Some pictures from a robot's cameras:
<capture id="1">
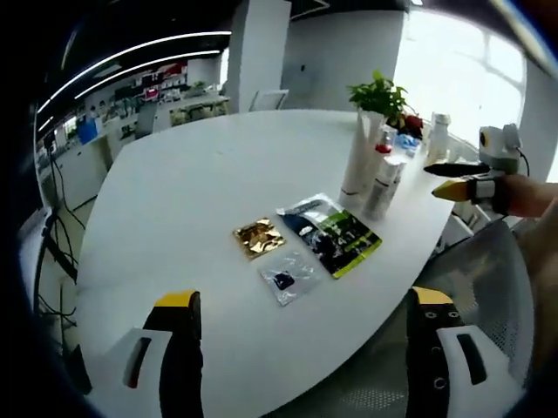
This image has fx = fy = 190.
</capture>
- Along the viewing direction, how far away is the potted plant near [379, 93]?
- roughly 31.2 in
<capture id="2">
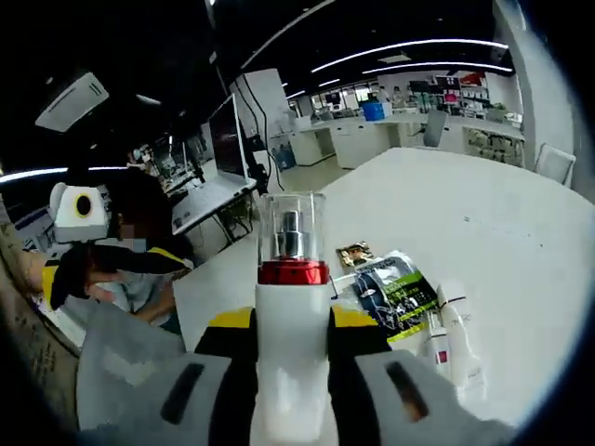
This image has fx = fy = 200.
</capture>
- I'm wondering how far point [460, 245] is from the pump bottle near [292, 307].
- roughly 14.6 in
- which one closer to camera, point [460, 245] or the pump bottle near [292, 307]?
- the pump bottle near [292, 307]
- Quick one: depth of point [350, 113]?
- roughly 157.2 in
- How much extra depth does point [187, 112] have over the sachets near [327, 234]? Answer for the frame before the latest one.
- roughly 110.2 in
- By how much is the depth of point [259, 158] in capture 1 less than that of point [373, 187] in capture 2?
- 3.9 in
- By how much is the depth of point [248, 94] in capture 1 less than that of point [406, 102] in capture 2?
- 57.9 in
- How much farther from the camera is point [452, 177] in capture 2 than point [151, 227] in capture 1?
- 9.0 in
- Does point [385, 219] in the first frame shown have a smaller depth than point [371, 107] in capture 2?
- yes
